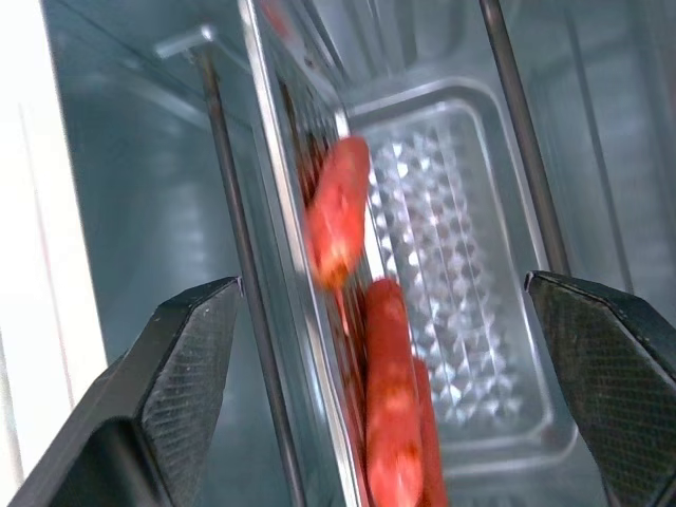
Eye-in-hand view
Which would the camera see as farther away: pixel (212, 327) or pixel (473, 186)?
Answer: pixel (473, 186)
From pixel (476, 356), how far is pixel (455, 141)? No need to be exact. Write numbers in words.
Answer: fifteen centimetres
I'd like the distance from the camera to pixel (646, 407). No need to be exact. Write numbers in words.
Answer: six centimetres
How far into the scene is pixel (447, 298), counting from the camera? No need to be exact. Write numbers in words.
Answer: thirty centimetres
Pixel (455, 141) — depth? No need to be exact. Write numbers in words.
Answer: thirty centimetres
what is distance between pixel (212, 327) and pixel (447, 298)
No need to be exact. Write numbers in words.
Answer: twenty-four centimetres
